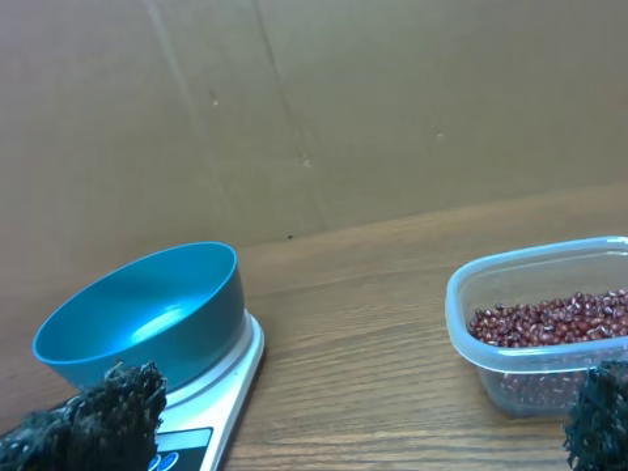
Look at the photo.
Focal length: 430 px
Suppose another picture is butted against this photo's right edge. Is the blue bowl near 157,313 nearer that shared border than the opposite edge? Answer: no
Where, right or left, would the blue bowl near 157,313 be in a top-bottom flipped copy of the picture? Answer: left
Of right or left, which half of the picture contains the white scale near 203,407? Answer: left
